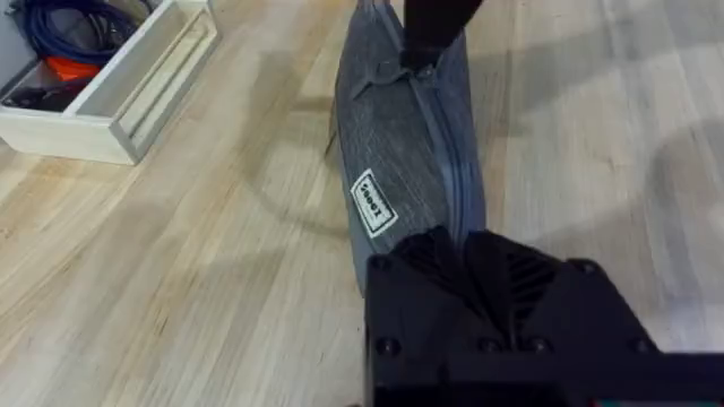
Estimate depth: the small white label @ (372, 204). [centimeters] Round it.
23
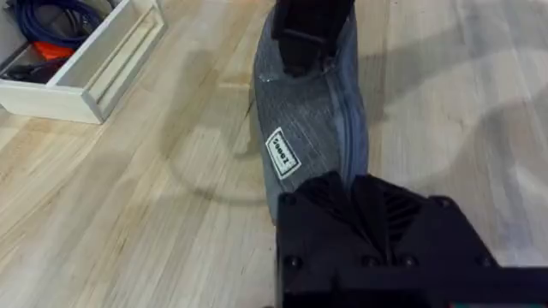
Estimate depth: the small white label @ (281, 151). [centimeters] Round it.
23
